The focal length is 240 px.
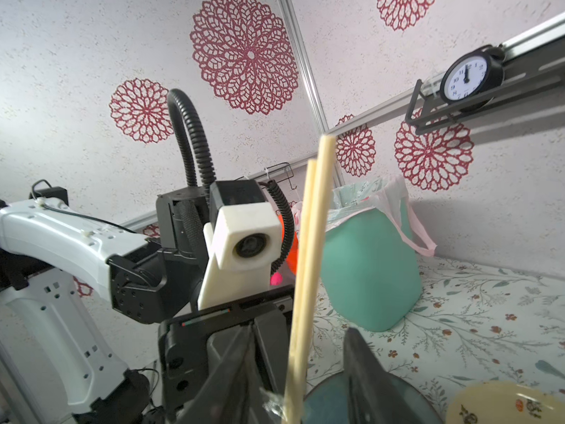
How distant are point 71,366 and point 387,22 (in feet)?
2.924

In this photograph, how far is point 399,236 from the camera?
455 millimetres

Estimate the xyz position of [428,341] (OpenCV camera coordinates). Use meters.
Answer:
(0.266, 0.219, 0.415)

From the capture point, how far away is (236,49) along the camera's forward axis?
0.805m

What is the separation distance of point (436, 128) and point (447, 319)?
36.1 centimetres

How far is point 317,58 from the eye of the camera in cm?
83.0

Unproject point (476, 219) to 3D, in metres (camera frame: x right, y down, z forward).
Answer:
(0.484, 0.017, 0.555)

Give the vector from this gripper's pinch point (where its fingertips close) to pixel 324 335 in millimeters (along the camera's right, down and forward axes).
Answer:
(90, 212, 441)

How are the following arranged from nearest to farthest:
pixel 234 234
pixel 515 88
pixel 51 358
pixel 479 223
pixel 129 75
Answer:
1. pixel 234 234
2. pixel 515 88
3. pixel 51 358
4. pixel 479 223
5. pixel 129 75

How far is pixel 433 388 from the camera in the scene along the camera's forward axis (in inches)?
13.48

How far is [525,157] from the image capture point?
43.9 cm

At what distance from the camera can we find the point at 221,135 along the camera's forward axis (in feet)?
2.581

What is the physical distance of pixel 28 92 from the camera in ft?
1.995

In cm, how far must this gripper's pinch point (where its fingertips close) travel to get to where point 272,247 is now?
5.0

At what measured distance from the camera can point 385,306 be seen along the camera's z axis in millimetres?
467

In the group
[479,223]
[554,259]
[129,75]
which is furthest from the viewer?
[129,75]

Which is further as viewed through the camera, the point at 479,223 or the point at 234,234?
the point at 479,223

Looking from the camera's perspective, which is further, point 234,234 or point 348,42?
point 348,42

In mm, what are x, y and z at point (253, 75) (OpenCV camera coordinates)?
(-99, -444, 827)

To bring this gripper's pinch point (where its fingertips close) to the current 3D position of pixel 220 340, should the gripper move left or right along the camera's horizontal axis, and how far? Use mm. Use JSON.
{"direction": "left", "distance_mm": 43}

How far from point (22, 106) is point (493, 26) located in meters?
1.034

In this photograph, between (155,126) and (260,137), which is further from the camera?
(260,137)

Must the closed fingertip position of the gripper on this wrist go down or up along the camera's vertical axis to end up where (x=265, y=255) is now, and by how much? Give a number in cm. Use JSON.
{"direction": "up", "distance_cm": 2.6}

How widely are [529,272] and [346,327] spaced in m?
0.423

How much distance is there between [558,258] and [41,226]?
860 mm

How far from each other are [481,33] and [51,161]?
99.9 cm

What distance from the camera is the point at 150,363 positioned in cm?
71.6
